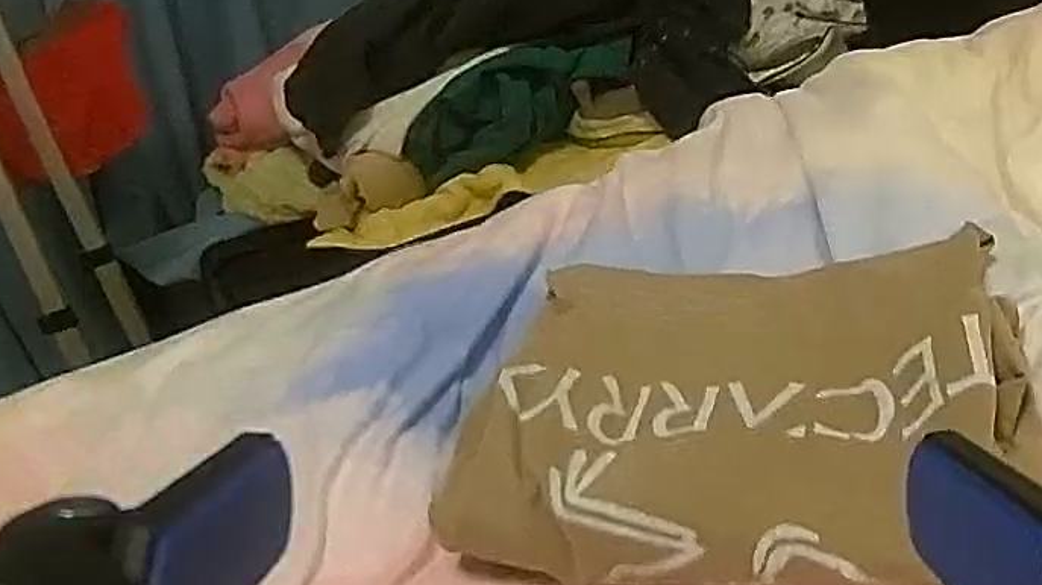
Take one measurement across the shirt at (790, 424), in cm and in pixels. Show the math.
Actual span ≈ 26.5 cm
Opposite edges: (448, 460), (1032, 400)
Span in pixels = √((1032 − 448)² + (460 − 400)²) = 587 px
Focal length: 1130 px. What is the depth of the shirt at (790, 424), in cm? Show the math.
Depth = focal length × actual span / span in pixels = 1130 × 26.5 / 587 = 51.0 cm
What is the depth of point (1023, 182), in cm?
64.4
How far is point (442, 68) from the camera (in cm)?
141.2
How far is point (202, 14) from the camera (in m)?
1.709
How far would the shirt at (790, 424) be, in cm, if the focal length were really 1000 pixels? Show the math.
Depth = focal length × actual span / span in pixels = 1000 × 26.5 / 587 = 45.1 cm
